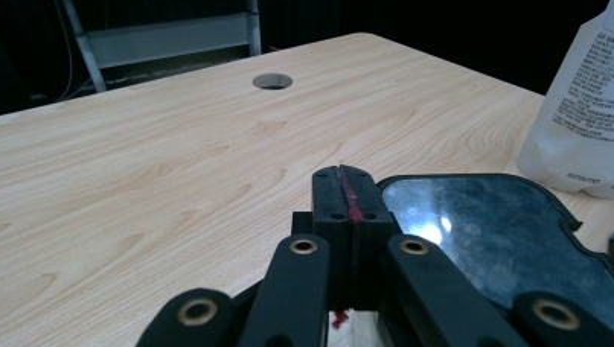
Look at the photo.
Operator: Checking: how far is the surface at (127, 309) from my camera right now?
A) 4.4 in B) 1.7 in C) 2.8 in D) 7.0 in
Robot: D) 7.0 in
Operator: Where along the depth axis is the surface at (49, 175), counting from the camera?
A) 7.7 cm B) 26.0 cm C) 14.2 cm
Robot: B) 26.0 cm
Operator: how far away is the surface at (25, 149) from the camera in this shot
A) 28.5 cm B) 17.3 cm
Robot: A) 28.5 cm
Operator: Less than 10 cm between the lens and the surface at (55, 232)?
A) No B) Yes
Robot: A) No
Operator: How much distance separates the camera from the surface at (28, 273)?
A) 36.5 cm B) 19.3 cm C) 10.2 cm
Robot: B) 19.3 cm
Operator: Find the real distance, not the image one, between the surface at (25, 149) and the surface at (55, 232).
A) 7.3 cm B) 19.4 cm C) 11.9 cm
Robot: C) 11.9 cm
